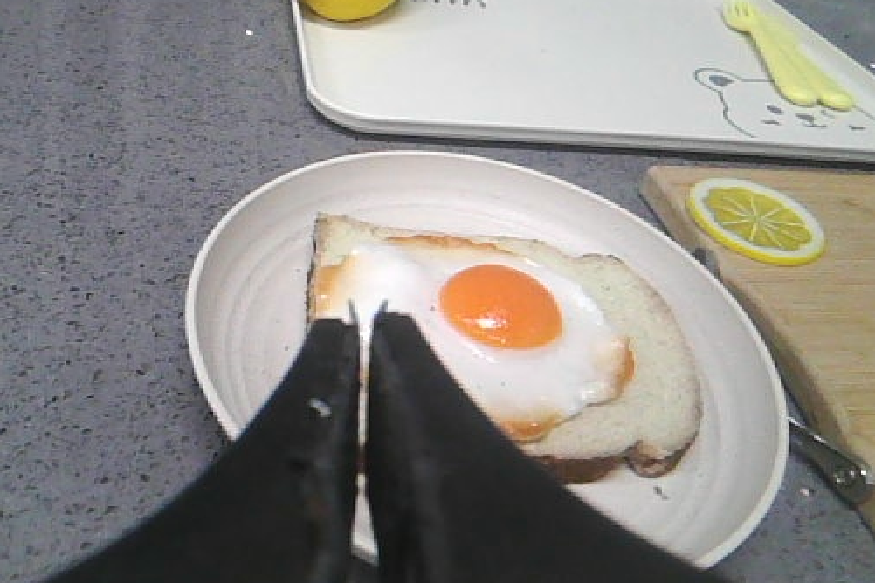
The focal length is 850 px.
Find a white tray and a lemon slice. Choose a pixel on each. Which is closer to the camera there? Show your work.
White tray: at (528, 46), depth ≈ 54.1 cm
Lemon slice: at (746, 215), depth ≈ 37.8 cm
Depths: 37.8 < 54.1
Answer: lemon slice
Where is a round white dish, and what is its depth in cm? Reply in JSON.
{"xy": [245, 297], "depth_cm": 30.2}
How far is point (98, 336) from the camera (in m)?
0.29
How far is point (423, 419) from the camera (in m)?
0.09
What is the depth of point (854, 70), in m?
0.56
